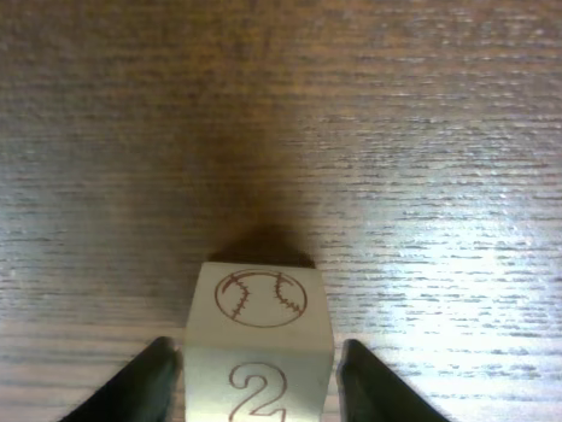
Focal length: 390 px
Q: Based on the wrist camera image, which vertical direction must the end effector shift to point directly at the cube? up
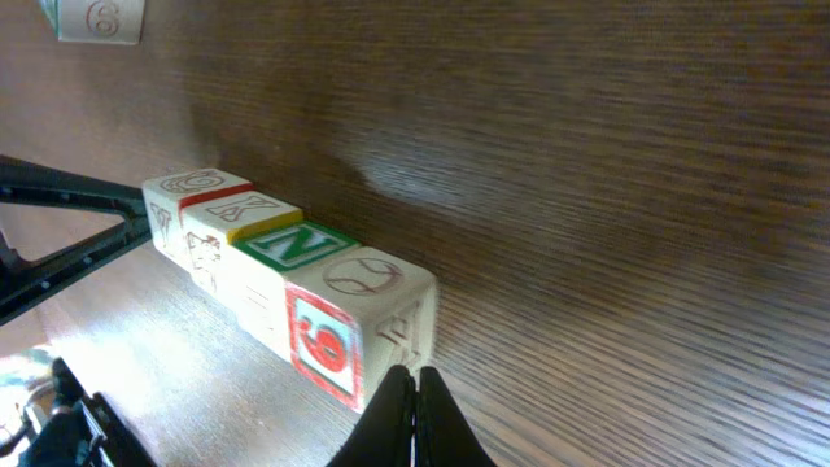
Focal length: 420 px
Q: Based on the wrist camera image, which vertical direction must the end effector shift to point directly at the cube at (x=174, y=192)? up
